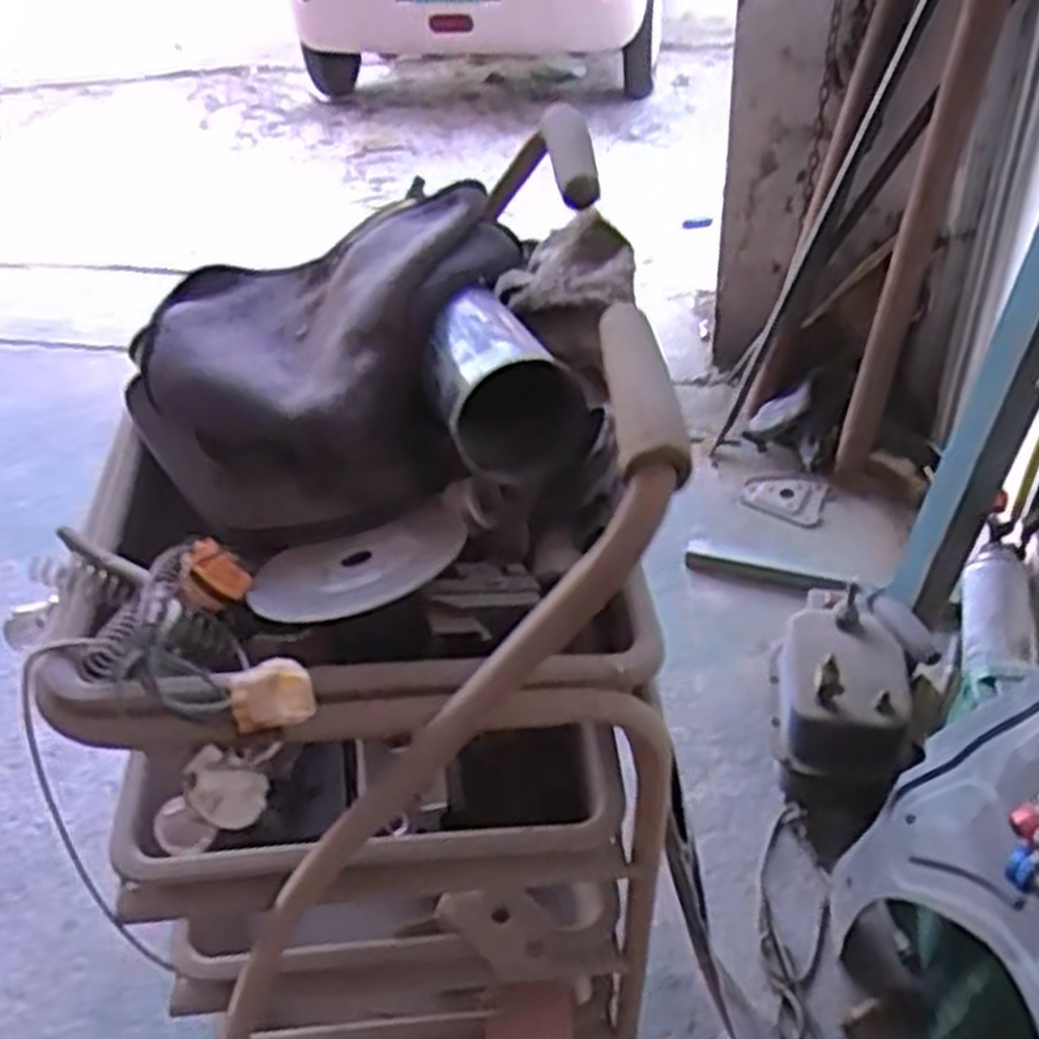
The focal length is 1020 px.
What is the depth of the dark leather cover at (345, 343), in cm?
54.7
